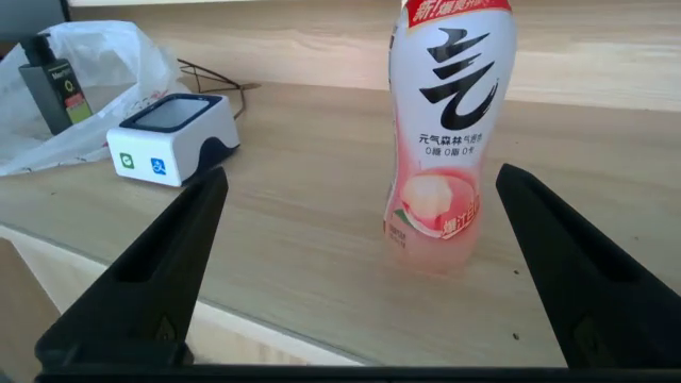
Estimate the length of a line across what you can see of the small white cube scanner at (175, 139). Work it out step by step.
Physical size ~ 14.2 cm
Edges: (118, 174), (229, 107)
Apparent size = sqrt((229 - 118)**2 + (174 - 107)**2) = 130 px
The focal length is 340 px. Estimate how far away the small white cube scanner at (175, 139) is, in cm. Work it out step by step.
Depth = focal length * physical size / apparent size = 340 * 14.2 / 130 = 37.1 cm
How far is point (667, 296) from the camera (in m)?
0.069
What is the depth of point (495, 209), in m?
0.300
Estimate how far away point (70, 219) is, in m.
0.330
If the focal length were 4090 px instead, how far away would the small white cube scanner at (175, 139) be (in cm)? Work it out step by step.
Depth = focal length * physical size / apparent size = 4090 * 14.2 / 130 = 446.8 cm
